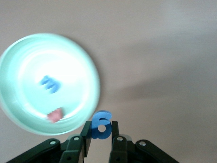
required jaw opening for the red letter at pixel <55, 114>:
0.023 m.
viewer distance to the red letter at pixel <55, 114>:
0.282 m.
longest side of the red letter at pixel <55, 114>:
0.034 m.
